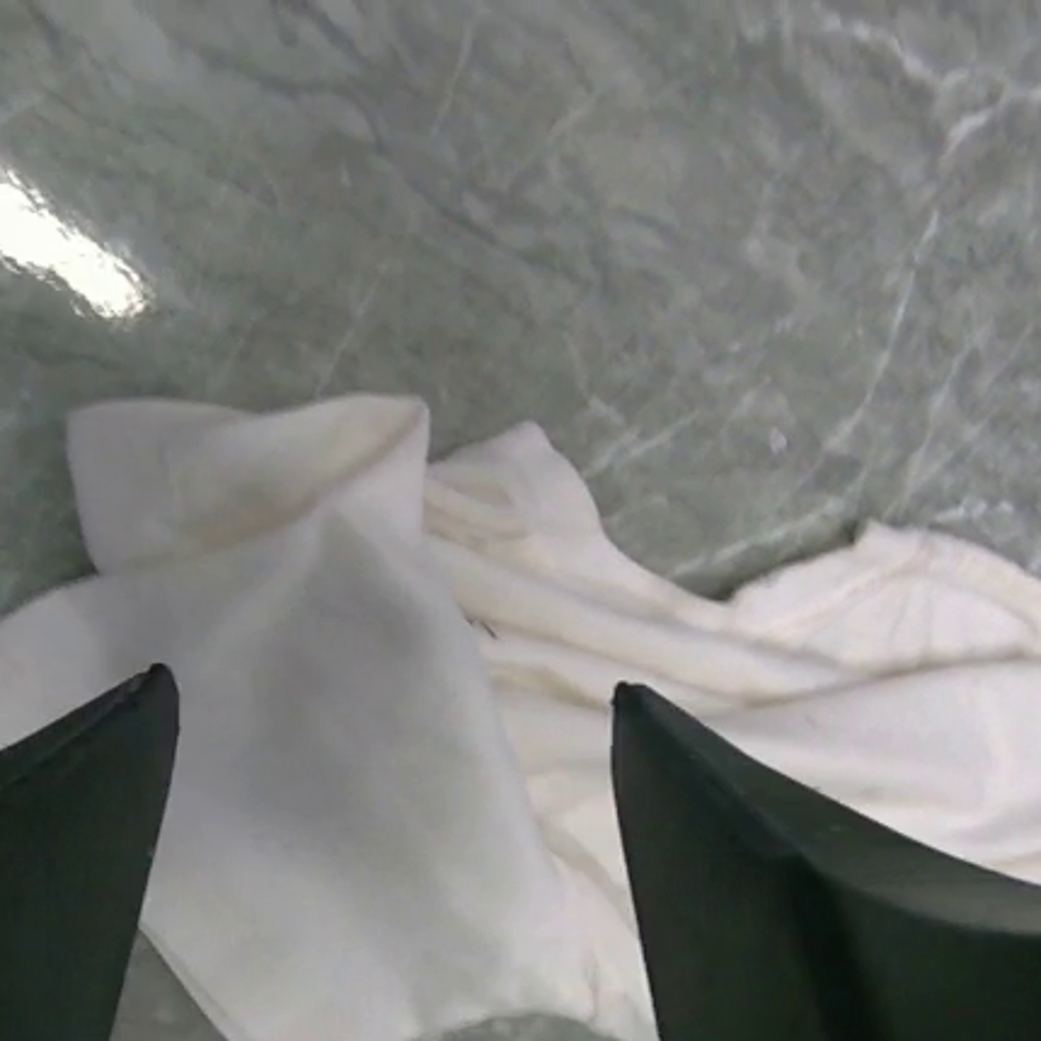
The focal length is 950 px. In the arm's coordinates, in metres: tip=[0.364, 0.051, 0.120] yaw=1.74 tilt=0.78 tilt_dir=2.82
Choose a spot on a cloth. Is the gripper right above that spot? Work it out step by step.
Cloth: at (398, 635)
Spot straight below the gripper: (259, 592)
Gap right in the picture ≈ 0.032 m
Gap up in the picture ≈ -0.011 m
Picture right, in the arm's axes = (cos(yaw), sin(yaw)) = (cos(1.74), sin(1.74)) = (-0.168, 0.986)
Picture up, in the arm's axes = (-sin(yaw), cos(yaw)) = (-0.986, -0.168)
Move = gap right × picture right + gap up × picture up = 0.032 × (-0.168, 0.986) + (-0.011) × (-0.986, -0.168) = (0.005, 0.033) m
New position = tip + move = (0.364, 0.051) + (0.005, 0.033) = (0.369, 0.084) m
Distance to move = √(0.005² + 0.033²) = 0.033 m
Lined up (within 0.02 m)? 0.033 ≥ 0.02, so no
